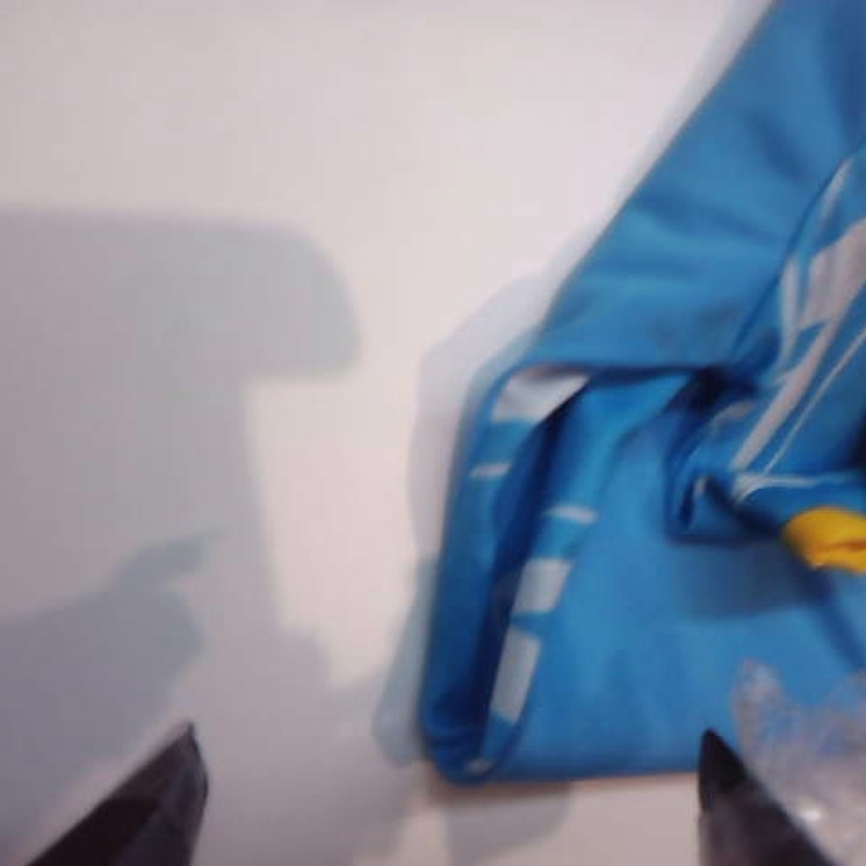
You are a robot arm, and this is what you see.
**Question:** from the fingertips, is the fabric at (x=798, y=379) under 2.9 inches away
**Answer:** Nope

